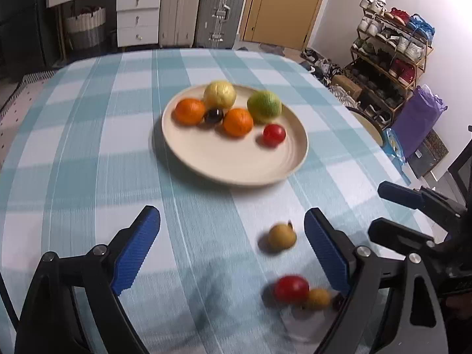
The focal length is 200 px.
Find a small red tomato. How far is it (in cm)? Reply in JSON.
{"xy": [290, 288], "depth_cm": 14.5}
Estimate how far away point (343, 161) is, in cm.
31.7
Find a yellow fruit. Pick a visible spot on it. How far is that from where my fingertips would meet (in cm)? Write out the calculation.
Where the fingertips would meet: at (231, 206), depth ≈ 13.1 cm
Yellow fruit: at (220, 94), depth ≈ 29.2 cm
Forward = object depth − fingertip depth = 29.2 − 13.1 = 16.1 cm
Right of the fingertips ≈ -1.7 cm
Down from the fingertips ≈ -12.3 cm
Straight-line distance = √(forward² + right² + down²) = √(16.1² + (-1.7)² + (-12.3)²) = 20.3 cm
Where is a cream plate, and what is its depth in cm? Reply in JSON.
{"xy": [221, 158], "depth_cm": 26.5}
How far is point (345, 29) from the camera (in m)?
2.049
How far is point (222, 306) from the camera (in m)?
0.147
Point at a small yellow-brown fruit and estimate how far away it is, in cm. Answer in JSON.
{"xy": [318, 300], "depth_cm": 13.8}
